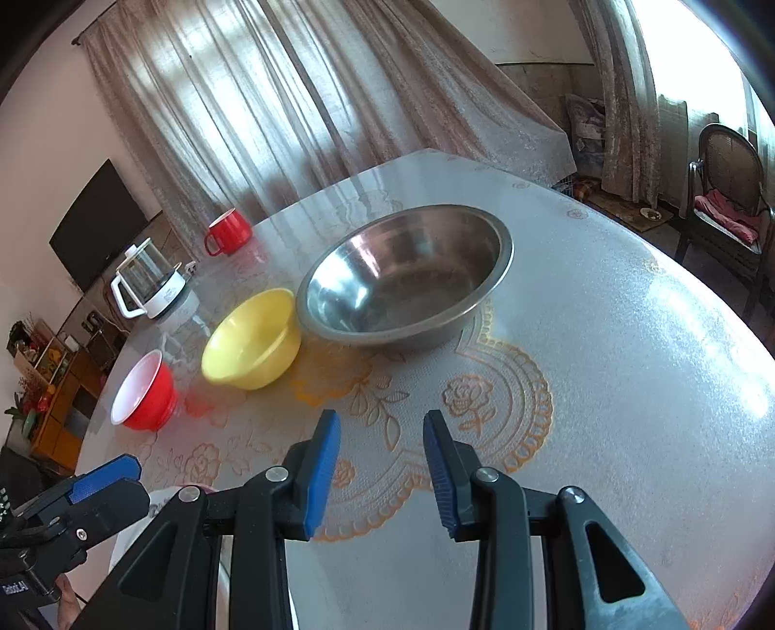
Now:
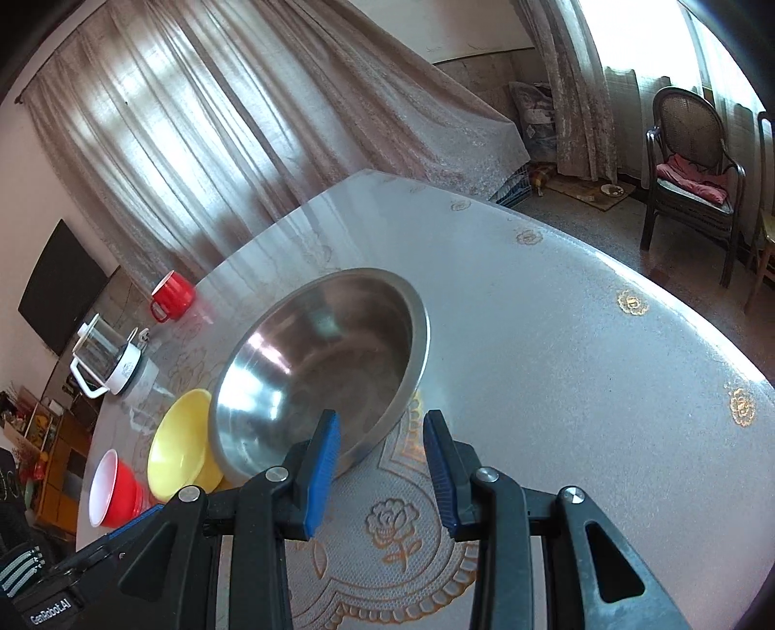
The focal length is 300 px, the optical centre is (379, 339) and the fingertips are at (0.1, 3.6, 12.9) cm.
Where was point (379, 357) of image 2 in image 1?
[456, 277]
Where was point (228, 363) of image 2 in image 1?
[323, 258]
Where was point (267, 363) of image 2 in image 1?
[361, 261]
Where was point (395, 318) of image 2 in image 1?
[481, 243]
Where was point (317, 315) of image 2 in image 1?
[410, 233]
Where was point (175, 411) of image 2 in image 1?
[244, 306]
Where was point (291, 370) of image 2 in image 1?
[379, 274]
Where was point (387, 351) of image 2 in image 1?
[465, 271]
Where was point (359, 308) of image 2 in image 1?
[445, 236]
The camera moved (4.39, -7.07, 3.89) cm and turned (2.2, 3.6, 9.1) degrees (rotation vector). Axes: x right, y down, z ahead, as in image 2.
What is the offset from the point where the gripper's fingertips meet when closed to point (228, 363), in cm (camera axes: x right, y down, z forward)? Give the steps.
In image 1: (323, 258)
Lens distortion: small
Corrected for the turn = (323, 258) rotated by (-2.2, -3.6, -9.1) degrees = (293, 280)
Parallax in y = 280 - 363 = -83 px
Pixels from centre = 280 - 339 = -59 px
Depth = (focal length * move down - pixels from centre * move ahead) / parallax = (300 * (-7.07) - (-59) * 3.89) / (-83) = (-2121 - (-229.51)) / (-83) = -1891.49 / (-83) = 22.8 cm
Right of the camera ≈ -12.6 cm
Down from the camera ≈ 2.0 cm
From the fingertips = (right, down, depth) - fingertips = (-12.6, 2.0, 22.8) - (0.1, 3.6, 12.9) = (-12.7, -1.6, 9.9) cm
Would the fingertips close on that exact spot? no
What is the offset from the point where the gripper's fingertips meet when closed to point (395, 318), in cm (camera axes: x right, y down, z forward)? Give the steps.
In image 1: (481, 243)
Lens distortion: too large to triangulate
Depth by eye ≈ 19.5 cm
Right of the camera = (x - centre x) * depth / focal length = (395 - 379) * 19.5 / 300 = 1.0 cm
Down from the camera = (y - centre y) * depth / focal length = (318 - 339) * 19.5 / 300 = -1.4 cm
From the fingertips = (right, down, depth) - fingertips = (1.0, -1.4, 19.5) - (0.1, 3.6, 12.9) = (0.9, -5.0, 6.6) cm
Would the fingertips close on that exact spot? no
